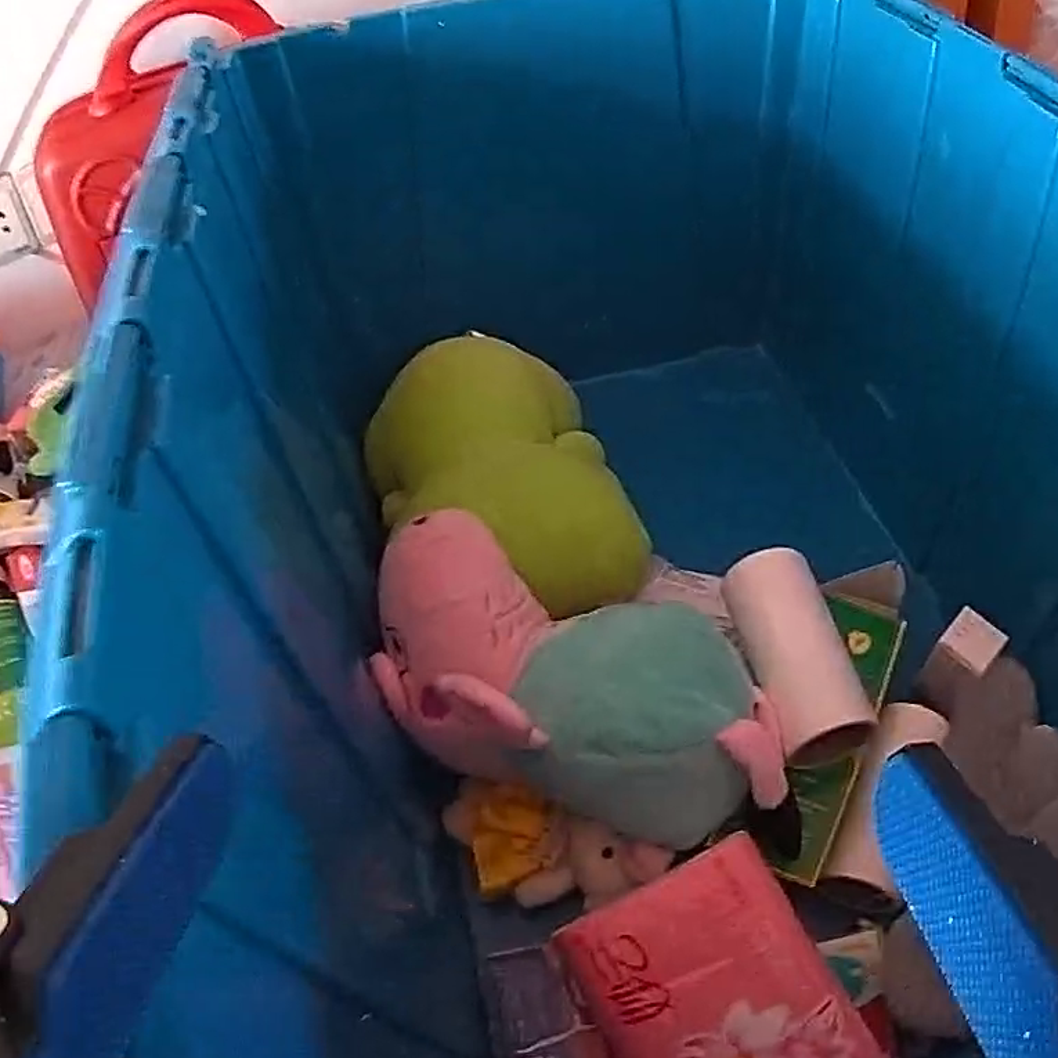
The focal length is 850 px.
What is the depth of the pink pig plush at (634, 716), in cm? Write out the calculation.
Real span ≈ 19.0 cm
Edge pixels: (381, 606), (785, 782)
Span in pixels = √((785 - 381)² + (782 - 606)²) = 441 px
Distance = focal length × real span / span in pixels = 850 × 19.0 / 441 = 36.6 cm
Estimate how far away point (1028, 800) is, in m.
0.324
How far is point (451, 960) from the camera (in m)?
0.312
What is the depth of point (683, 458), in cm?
57.3
